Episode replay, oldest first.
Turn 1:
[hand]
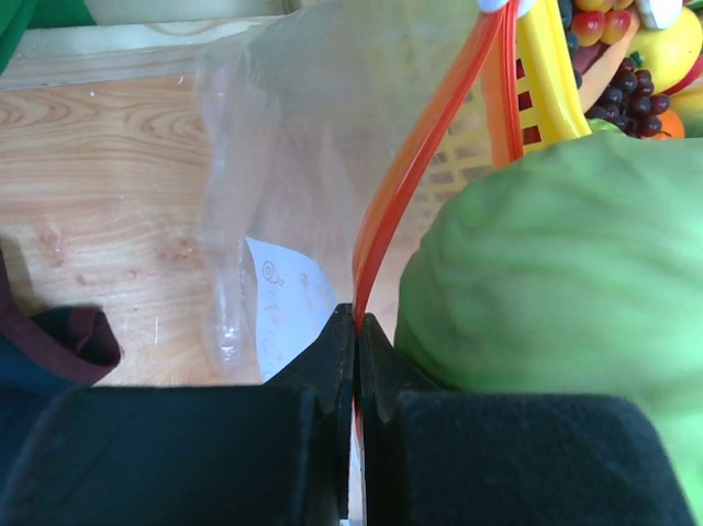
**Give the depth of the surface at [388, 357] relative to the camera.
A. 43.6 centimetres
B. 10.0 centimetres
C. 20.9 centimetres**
B

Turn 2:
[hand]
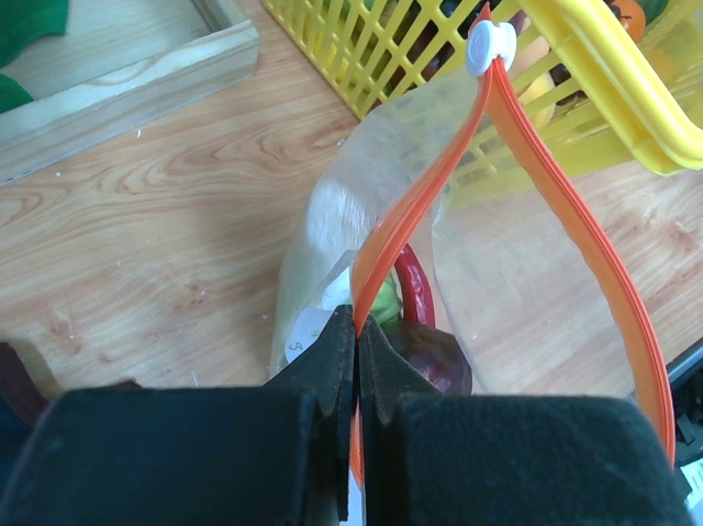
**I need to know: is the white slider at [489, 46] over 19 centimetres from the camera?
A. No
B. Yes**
A

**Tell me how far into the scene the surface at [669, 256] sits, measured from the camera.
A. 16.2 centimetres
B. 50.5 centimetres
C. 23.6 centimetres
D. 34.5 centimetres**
B

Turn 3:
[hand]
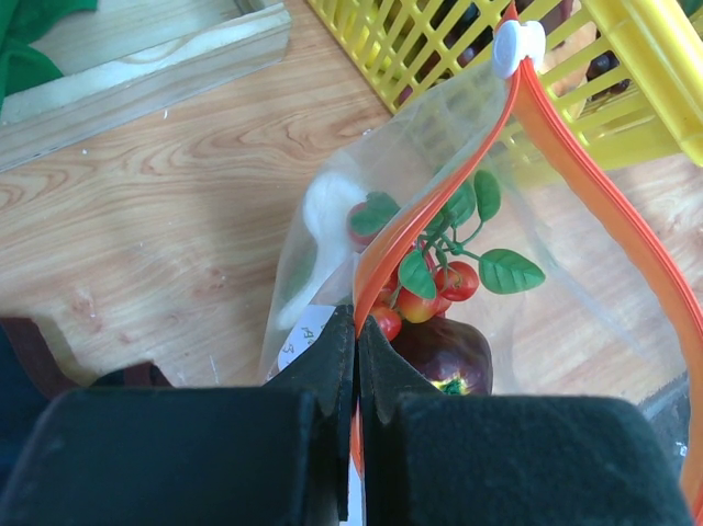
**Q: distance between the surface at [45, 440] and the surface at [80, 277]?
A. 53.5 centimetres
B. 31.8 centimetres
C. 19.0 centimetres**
B

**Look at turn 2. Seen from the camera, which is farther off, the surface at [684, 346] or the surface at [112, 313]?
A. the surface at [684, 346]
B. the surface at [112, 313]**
A

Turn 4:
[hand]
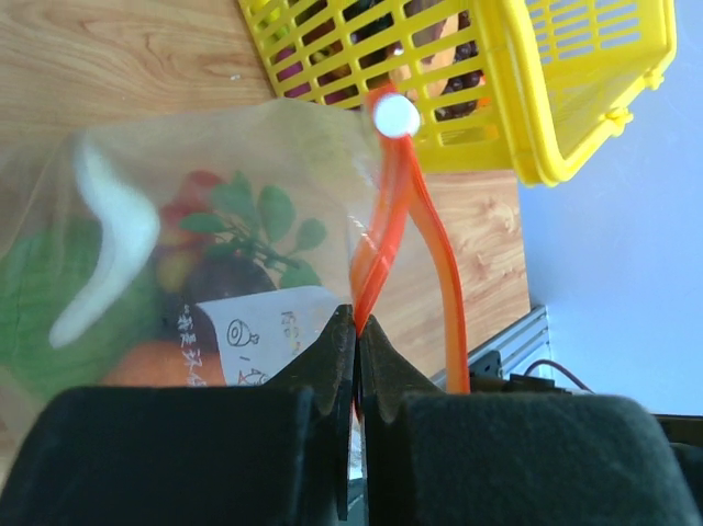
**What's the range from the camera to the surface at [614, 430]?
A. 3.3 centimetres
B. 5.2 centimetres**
A

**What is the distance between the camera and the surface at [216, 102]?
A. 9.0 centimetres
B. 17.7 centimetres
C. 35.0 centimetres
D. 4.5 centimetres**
C

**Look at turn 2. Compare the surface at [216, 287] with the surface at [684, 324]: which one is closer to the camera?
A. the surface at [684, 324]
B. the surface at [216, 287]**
B

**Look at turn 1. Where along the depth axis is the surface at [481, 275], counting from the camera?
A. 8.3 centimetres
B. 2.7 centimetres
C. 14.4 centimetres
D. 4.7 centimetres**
A

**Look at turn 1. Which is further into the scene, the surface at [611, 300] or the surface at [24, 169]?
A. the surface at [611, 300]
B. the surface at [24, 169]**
B

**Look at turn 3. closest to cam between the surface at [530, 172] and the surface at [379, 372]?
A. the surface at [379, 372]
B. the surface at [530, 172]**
A

